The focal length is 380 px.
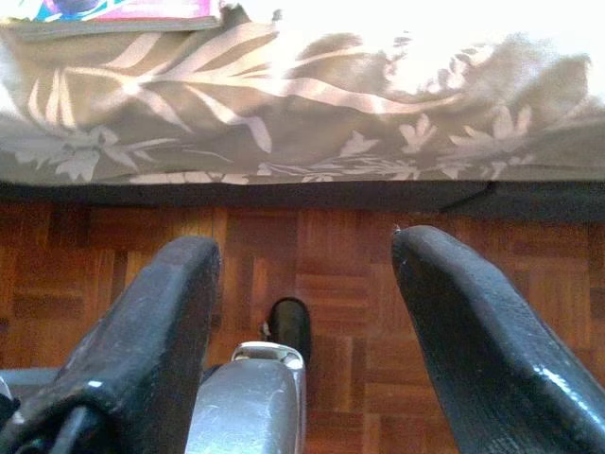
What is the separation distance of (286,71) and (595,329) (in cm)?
77.3

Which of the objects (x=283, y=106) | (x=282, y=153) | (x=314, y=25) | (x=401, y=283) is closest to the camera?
(x=401, y=283)

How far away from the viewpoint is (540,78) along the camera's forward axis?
283 mm

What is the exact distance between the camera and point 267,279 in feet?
2.353

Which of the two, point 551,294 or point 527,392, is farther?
point 551,294

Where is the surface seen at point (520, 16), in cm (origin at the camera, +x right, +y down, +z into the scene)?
(15.5, -14.7, 26.4)

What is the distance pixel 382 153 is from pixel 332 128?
64 mm

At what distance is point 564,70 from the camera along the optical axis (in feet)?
0.917

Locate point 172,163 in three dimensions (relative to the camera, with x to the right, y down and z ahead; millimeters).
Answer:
(-149, -72, 438)

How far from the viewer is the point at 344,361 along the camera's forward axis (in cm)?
70.2

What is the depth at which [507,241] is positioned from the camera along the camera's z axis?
0.717m

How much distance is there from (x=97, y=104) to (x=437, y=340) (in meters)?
0.329

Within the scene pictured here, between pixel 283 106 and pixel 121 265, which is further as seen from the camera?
pixel 121 265

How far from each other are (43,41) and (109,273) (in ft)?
1.777

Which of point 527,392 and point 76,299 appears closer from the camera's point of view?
point 527,392

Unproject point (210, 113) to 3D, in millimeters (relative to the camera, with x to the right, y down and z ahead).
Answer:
(-77, -95, 320)

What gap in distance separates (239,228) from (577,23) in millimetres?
574

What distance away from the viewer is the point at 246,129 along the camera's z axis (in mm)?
344

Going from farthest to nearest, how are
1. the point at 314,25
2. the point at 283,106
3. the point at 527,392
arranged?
the point at 283,106 > the point at 314,25 > the point at 527,392

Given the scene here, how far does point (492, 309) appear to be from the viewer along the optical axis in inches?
2.44

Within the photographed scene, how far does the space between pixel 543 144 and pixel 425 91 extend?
0.138 meters

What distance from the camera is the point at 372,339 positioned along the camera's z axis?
0.700 metres

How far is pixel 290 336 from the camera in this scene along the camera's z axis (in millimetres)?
655
